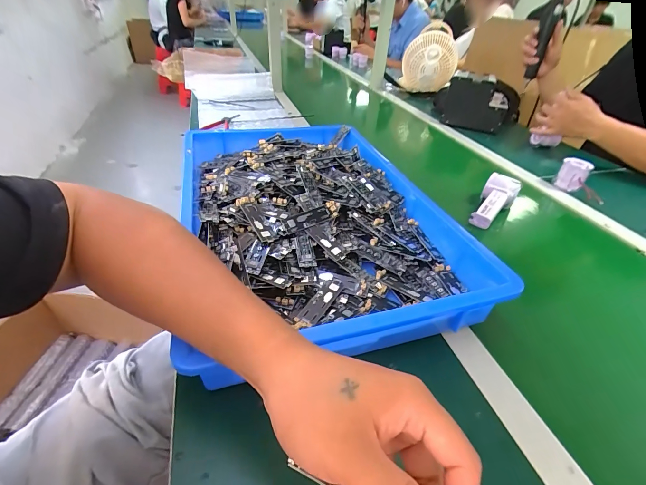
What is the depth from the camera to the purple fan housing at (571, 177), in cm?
71.4
